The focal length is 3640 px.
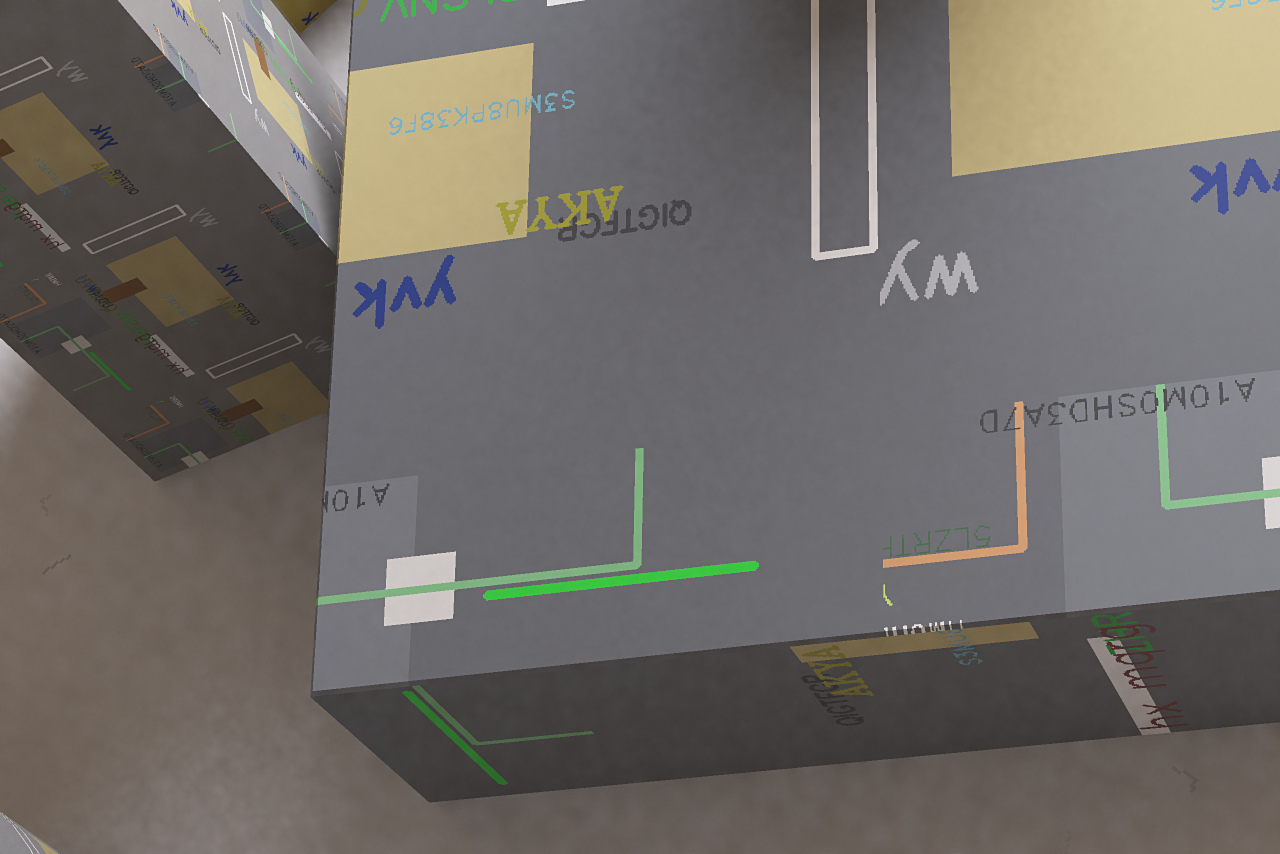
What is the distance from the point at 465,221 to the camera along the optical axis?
740mm

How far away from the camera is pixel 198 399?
79.2cm

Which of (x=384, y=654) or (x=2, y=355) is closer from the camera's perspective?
(x=384, y=654)

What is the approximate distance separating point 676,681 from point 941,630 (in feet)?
0.184

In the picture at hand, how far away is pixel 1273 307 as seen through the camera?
0.675 m

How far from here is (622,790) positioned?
749 mm

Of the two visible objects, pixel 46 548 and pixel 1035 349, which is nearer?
pixel 1035 349

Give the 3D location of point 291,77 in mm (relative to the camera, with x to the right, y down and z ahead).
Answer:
(-75, -75, 783)

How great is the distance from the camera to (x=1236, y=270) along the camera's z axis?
680 mm

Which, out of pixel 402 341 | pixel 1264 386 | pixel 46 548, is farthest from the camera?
pixel 46 548

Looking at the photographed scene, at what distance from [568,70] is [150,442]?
13.2 centimetres

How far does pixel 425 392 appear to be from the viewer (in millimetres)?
726

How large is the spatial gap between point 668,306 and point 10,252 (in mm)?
132

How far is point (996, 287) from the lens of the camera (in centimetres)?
69.5

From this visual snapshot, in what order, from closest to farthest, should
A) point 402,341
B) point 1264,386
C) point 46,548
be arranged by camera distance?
point 1264,386 → point 402,341 → point 46,548

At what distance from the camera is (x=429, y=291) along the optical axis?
736 millimetres

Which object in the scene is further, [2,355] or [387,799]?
[2,355]

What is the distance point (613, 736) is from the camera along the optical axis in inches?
28.47

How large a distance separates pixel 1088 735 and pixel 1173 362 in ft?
0.277

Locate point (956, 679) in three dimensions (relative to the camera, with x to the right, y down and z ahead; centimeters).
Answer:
(6.0, 4.8, 69.2)

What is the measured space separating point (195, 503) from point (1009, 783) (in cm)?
20.1

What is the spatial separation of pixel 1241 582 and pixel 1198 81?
10.5cm

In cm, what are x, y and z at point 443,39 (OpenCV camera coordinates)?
(-4.1, -8.1, 76.1)
